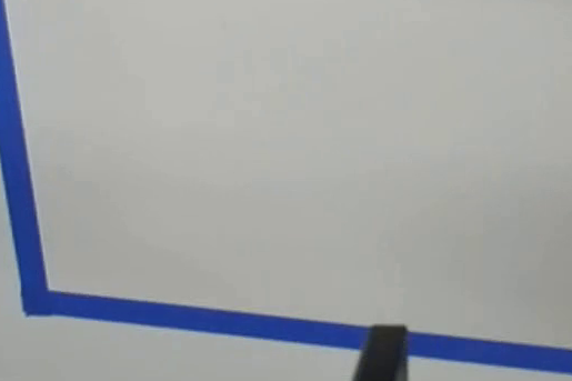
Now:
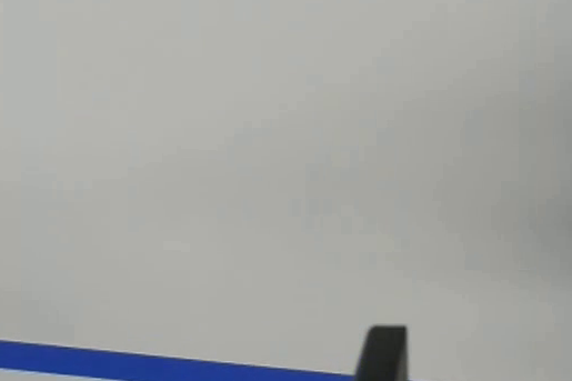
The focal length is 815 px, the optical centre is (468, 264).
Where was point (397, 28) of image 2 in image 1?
[527, 65]
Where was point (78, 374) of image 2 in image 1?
[239, 334]
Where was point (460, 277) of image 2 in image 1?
[556, 256]
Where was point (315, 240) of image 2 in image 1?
[447, 225]
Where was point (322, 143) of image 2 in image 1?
[462, 149]
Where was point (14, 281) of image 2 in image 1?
[201, 254]
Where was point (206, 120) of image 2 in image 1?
[375, 130]
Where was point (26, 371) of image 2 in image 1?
[195, 331]
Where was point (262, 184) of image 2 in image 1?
[412, 180]
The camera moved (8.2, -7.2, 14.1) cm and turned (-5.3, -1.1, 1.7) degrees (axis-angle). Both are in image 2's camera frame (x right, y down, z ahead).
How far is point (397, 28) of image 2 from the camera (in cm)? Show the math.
In image 1: (527, 65)
Lens distortion: small
With the camera's turn undone = (527, 65) rotated by (5.3, 1.1, -1.7) degrees = (537, -19)
Disparity in x = 537 - 397 = 140 px
Pixels from centre = 537 - 468 = 69 px
Depth = (focal length · move right - pixels from centre · move ahead) / disparity = (815 · 8.2 - 69 · 14.1) / 140 = (6683 - 972.9) / 140 = 5710.1 / 140 = 40.8 cm
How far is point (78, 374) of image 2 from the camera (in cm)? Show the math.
In image 1: (239, 334)
Lens distortion: small
With the camera's turn undone = (239, 334) rotated by (5.3, 1.1, -1.7) degrees = (258, 265)
Disparity in x = 258 - 78 = 180 px
Pixels from centre = 258 - 468 = -210 px
Depth = (focal length · move right - pixels from centre · move ahead) / disparity = (815 · 8.2 - (-210) · 14.1) / 180 = (6683 - (-2961)) / 180 = 9644 / 180 = 53.6 cm
